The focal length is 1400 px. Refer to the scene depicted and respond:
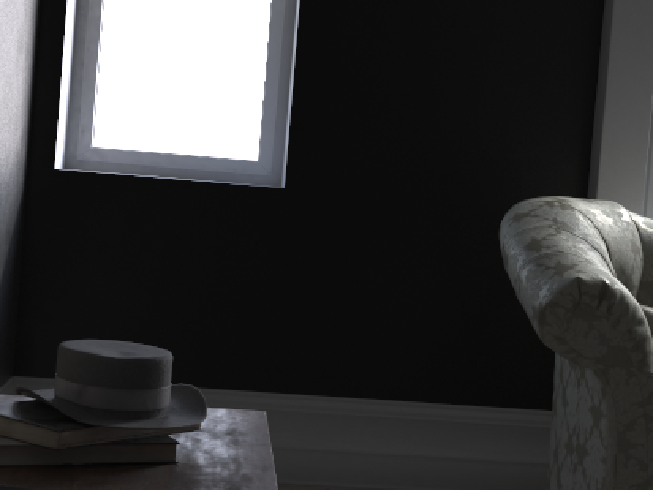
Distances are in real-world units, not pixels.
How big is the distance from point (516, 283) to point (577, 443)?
0.48 metres

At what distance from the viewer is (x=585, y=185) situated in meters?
5.23

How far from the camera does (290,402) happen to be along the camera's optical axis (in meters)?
5.18

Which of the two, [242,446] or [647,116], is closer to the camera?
[242,446]

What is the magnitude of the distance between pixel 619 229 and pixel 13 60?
2.01 meters

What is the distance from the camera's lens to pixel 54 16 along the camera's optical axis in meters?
5.06

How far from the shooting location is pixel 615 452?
3.59 m

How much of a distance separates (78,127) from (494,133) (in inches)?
62.1

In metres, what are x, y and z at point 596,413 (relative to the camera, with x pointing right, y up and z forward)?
(0.72, -0.45, 3.68)

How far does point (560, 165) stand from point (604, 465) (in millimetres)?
1830

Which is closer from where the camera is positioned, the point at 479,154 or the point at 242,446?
the point at 242,446

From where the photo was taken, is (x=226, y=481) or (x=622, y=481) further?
(x=622, y=481)

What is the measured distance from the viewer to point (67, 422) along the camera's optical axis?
6.30 ft

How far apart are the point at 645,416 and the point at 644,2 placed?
2019mm

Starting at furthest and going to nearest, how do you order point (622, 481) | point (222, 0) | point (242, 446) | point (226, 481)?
point (222, 0) > point (622, 481) > point (242, 446) > point (226, 481)

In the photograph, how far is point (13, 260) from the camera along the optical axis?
4.91 m

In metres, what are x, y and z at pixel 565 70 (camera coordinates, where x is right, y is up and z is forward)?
(0.89, 0.65, 5.20)

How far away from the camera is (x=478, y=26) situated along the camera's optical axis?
5168 millimetres

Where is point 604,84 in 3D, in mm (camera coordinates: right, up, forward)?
(1022, 589, 5095)

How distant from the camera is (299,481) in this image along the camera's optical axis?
5.17 m

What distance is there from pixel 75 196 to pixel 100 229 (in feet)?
0.49

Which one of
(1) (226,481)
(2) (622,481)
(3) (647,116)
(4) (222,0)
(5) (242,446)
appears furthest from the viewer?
(4) (222,0)

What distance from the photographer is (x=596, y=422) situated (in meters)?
3.68
